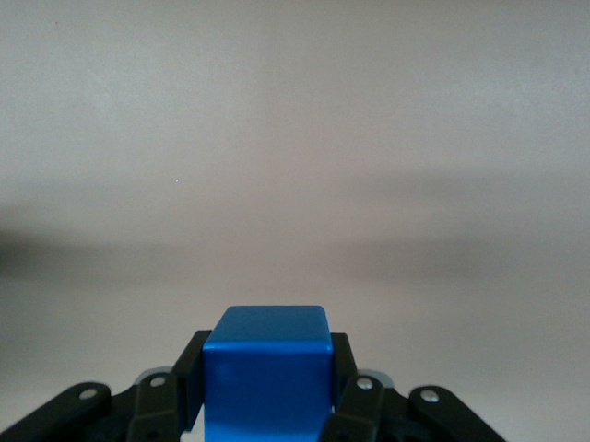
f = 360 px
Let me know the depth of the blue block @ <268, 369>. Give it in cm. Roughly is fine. approximately 14cm
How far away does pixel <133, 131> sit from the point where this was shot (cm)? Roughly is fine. approximately 42cm
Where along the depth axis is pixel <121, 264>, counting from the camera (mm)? approximately 472mm
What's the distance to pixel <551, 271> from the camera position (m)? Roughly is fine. approximately 0.47m
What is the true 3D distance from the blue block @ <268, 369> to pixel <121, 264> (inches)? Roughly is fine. approximately 16in
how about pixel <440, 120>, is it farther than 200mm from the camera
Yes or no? yes
